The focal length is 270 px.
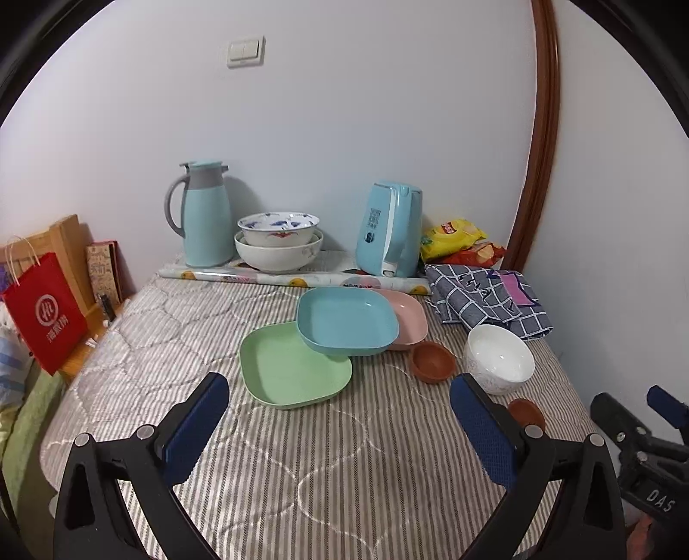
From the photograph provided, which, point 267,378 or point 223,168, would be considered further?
point 223,168

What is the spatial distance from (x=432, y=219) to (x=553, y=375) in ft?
1.607

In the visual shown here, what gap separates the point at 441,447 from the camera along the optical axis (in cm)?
26.8

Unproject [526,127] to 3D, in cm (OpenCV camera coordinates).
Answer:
(52.9, -49.0, 49.2)

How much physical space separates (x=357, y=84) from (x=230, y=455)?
0.731 meters

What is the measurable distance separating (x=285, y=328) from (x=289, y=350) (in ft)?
0.115

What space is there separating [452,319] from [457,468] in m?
0.279

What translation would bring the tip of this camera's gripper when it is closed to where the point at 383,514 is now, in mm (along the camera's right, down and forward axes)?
(44, 185, 71)

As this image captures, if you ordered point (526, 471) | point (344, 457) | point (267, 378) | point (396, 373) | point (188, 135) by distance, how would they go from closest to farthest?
point (526, 471), point (344, 457), point (267, 378), point (396, 373), point (188, 135)

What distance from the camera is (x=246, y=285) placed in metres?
0.514

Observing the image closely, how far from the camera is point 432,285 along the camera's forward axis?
1.649 ft

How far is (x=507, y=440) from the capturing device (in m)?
0.060

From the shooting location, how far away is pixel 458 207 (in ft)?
2.103

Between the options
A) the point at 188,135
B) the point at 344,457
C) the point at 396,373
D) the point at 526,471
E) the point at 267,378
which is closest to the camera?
the point at 526,471

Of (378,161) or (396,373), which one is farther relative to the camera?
(378,161)

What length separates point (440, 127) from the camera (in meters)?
0.523

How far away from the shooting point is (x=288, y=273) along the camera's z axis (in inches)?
21.11

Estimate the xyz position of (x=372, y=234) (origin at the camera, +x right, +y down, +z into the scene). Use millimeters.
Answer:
(67, -134, 537)

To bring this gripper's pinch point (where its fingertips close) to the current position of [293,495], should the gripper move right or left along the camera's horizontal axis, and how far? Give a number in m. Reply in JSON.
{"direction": "left", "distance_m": 0.048}

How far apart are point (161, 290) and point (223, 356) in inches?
10.19

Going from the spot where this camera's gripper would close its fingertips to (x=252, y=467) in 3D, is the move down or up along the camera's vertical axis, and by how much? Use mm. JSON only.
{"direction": "down", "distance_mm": 147}

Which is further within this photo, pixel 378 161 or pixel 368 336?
pixel 378 161

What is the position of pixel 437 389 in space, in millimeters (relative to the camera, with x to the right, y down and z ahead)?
(139, 129, 346)

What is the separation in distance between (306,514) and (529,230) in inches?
33.09

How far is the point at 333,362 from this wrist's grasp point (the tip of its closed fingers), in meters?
0.235

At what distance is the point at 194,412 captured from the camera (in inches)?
2.96

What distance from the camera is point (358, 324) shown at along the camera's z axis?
39.2 cm
